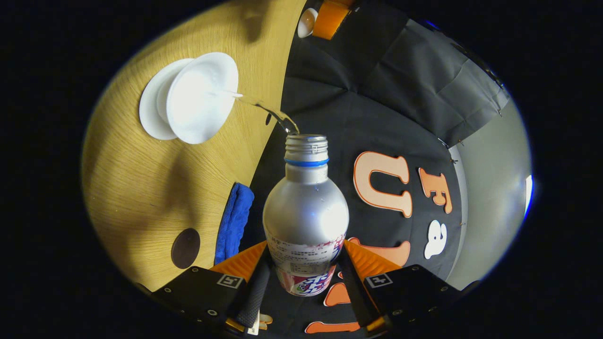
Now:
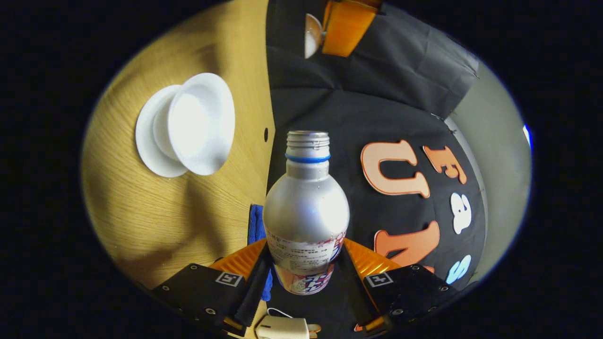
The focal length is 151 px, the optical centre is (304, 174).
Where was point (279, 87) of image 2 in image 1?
[294, 76]
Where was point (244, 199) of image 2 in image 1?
[229, 175]
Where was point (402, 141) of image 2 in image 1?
[400, 157]
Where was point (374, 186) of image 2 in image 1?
[360, 194]
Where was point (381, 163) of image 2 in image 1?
[372, 173]
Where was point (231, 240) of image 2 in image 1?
[205, 213]
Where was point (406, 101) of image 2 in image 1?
[417, 119]
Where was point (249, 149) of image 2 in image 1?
[246, 132]
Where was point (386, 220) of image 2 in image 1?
[362, 229]
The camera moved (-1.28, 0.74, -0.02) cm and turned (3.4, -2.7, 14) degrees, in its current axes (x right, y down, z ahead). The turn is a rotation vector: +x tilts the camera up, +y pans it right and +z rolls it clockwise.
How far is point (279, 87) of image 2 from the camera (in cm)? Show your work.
Match in image 1: (294, 76)
Lens distortion: too large to triangulate
Depth by eye ≈ 60.2 cm
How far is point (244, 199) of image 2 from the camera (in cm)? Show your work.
Match in image 1: (229, 175)
Lens distortion: too large to triangulate
Depth by eye ≈ 29.6 cm
